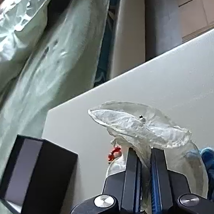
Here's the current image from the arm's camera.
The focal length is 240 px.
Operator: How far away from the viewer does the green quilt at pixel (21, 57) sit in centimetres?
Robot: 78.0 centimeters
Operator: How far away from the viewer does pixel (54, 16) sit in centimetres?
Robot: 78.8 centimeters
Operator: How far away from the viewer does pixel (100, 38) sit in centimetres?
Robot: 71.2 centimeters
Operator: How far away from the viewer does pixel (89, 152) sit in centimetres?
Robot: 32.7 centimeters
